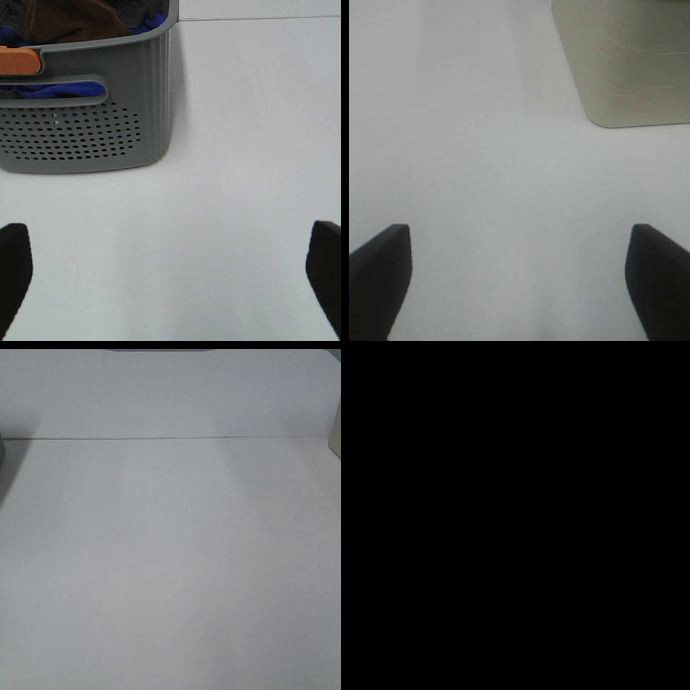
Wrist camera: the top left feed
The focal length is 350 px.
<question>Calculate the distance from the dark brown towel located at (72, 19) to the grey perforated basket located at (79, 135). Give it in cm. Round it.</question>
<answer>19</answer>
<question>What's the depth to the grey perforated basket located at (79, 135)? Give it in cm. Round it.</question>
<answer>38</answer>
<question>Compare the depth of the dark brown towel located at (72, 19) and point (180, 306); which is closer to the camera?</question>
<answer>point (180, 306)</answer>
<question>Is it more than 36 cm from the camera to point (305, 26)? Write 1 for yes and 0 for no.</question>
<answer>1</answer>
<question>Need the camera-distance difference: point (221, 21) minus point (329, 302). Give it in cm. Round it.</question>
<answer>55</answer>
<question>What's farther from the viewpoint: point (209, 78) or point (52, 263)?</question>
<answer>point (209, 78)</answer>
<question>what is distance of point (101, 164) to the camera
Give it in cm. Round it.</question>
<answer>43</answer>
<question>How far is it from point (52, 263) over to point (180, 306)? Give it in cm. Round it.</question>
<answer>14</answer>
